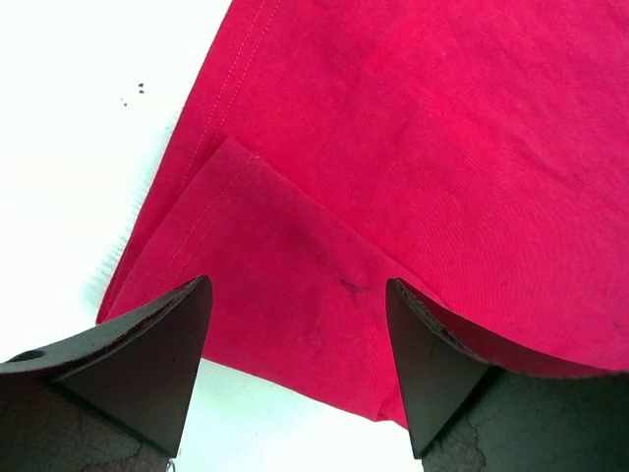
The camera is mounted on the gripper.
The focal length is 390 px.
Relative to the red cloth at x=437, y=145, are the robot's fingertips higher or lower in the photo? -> lower
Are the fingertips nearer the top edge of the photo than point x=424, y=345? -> yes
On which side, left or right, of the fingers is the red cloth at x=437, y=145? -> right
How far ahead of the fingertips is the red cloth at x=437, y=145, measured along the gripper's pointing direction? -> 4.5 inches
